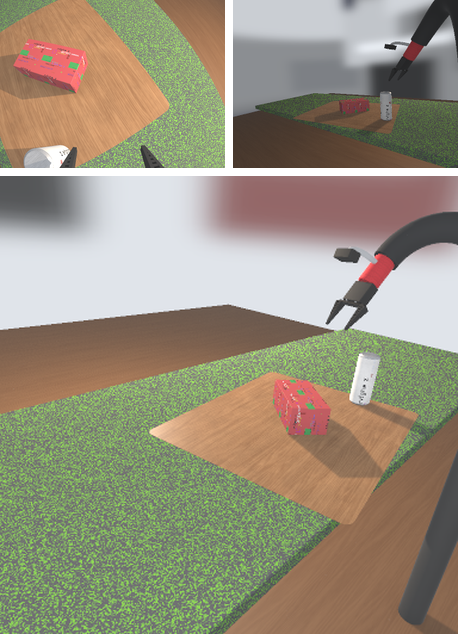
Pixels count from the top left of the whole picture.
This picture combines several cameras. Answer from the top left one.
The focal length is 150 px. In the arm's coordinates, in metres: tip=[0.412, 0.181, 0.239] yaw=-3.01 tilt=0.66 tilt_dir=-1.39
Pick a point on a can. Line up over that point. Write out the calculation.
Can: at (44, 161)
Spot straight below the gripper: (107, 142)
Offset right in the picture ≈ -0.095 m
Offset up in the picture ≈ -0.027 m
Picture right, in the arm's axes = (cos(yaw), sin(yaw)) = (cos(-3.01), sin(-3.01)) = (-0.991, -0.131)
Picture up, in the arm's axes = (-sin(yaw), cos(yaw)) = (0.131, -0.991)
Move = offset right × picture right + offset up × picture up = -0.095 × (-0.991, -0.131) + (-0.027) × (0.131, -0.991) = (0.091, 0.039) m
Target = tip + move = (0.412, 0.181) + (0.091, 0.039) = (0.503, 0.220) m
Distance to move = √(0.091² + 0.039²) = 0.099 m
Lined up before moving (within 0.02 m)? 0.099 ≥ 0.02, so no
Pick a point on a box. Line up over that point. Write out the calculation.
Box: at (52, 64)
Spot straight below the gripper: (107, 142)
Offset right in the picture ≈ -0.123 m
Offset up in the picture ≈ 0.172 m
Picture right, in the arm's axes = (cos(yaw), sin(yaw)) = (cos(-3.01), sin(-3.01)) = (-0.991, -0.131)
Picture up, in the arm's axes = (-sin(yaw), cos(yaw)) = (0.131, -0.991)
Move = offset right × picture right + offset up × picture up = -0.123 × (-0.991, -0.131) + 0.172 × (0.131, -0.991) = (0.144, -0.154) m
Target = tip + move = (0.412, 0.181) + (0.144, -0.154) = (0.556, 0.027) m
Distance to move = √(0.144² + (-0.154)²) = 0.211 m
Lined up before moving (within 0.02 m)? 0.211 ≥ 0.02, so no
